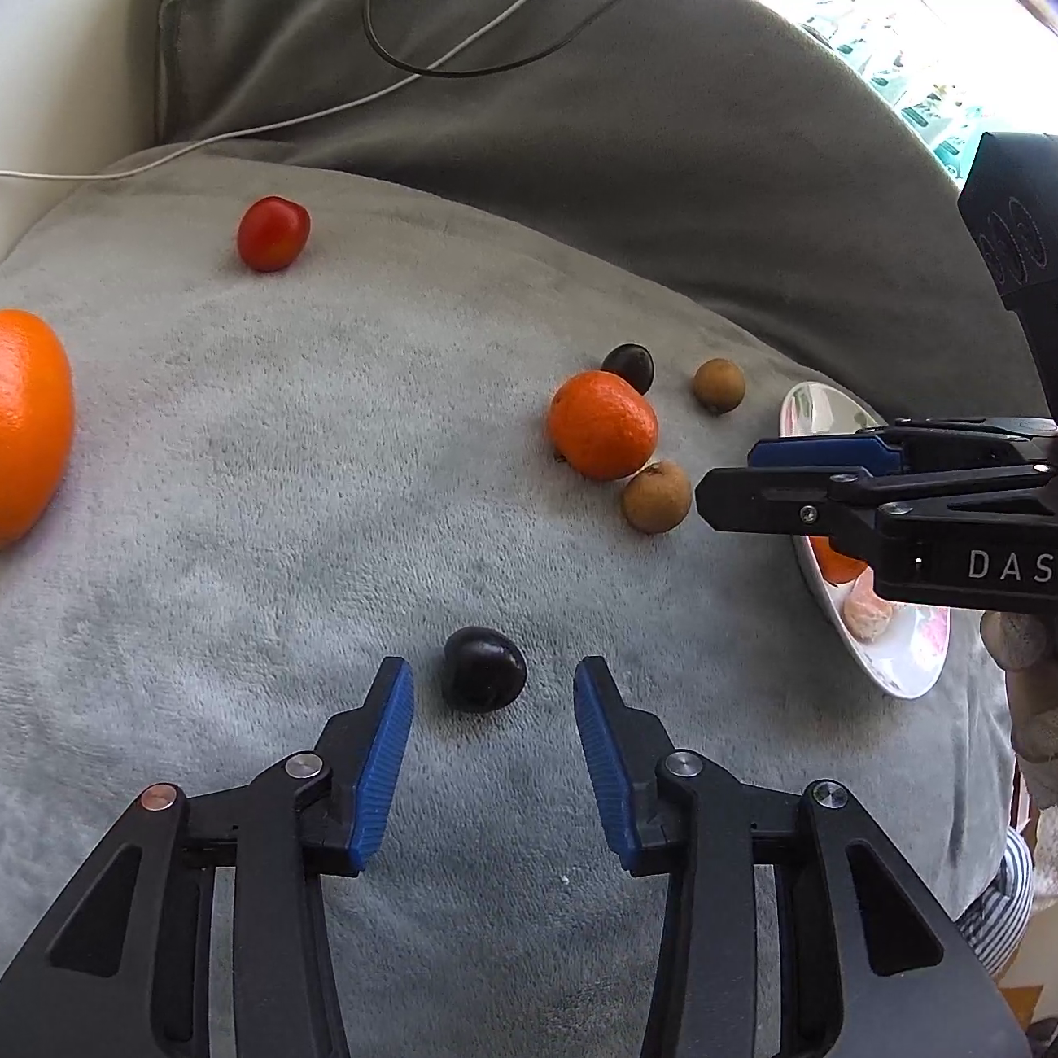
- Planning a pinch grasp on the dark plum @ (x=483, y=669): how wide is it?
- 23 mm
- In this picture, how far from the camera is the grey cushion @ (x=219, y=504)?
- 136 mm
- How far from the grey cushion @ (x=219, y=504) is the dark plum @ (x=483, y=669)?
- 93 mm
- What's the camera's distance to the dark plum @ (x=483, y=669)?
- 130 mm
